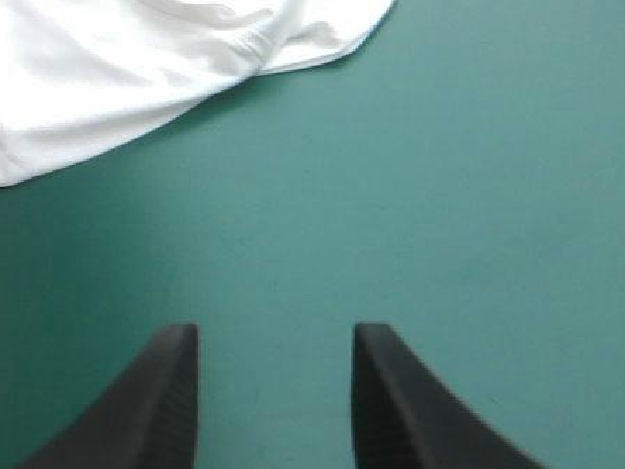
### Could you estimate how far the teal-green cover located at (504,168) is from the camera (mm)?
I'd say 402 millimeters.

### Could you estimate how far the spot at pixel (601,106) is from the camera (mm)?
I'd say 430 millimeters.

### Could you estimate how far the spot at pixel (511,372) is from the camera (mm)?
I'd say 342 millimeters.

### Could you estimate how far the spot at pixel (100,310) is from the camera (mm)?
I'd say 344 millimeters.

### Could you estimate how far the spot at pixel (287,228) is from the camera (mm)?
I'd say 374 millimeters.

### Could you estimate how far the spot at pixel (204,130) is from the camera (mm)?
I'd say 402 millimeters.

